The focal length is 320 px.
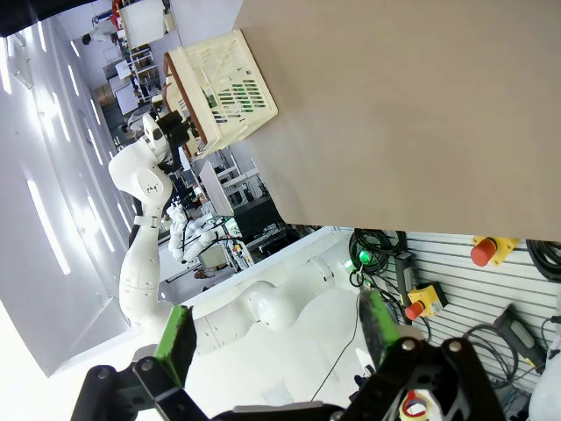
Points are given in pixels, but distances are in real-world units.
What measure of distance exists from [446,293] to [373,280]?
24.8 cm

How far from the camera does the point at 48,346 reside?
183.4 centimetres

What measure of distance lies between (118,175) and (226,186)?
2518 mm

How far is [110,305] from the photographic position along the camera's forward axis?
351.5 cm

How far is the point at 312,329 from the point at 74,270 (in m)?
2.825

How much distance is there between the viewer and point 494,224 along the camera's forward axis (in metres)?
0.351

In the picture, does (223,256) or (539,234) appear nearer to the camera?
(539,234)

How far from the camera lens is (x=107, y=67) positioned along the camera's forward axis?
5350 millimetres

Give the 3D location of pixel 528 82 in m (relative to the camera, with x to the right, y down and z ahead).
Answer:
(0.245, -0.136, 0.231)

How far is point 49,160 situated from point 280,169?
4.306m

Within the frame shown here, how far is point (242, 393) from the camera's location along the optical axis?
1700mm

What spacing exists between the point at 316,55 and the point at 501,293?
22.80 inches

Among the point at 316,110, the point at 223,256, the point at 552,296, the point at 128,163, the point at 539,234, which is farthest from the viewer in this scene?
the point at 223,256

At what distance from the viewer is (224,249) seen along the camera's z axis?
3628 mm

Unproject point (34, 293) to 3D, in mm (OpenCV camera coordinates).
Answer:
(-2093, 630, 2038)

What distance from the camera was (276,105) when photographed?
2.443ft

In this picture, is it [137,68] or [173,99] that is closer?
[173,99]

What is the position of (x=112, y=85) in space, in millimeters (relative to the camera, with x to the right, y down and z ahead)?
(-3424, -2648, 5345)

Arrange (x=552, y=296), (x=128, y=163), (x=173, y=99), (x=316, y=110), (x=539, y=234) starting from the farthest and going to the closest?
(x=173, y=99), (x=128, y=163), (x=316, y=110), (x=552, y=296), (x=539, y=234)

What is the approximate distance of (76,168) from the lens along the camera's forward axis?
450.6 cm

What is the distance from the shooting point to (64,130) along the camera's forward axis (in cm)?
433.0

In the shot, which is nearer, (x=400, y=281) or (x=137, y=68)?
(x=400, y=281)

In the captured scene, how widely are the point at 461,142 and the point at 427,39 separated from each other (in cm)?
13.5
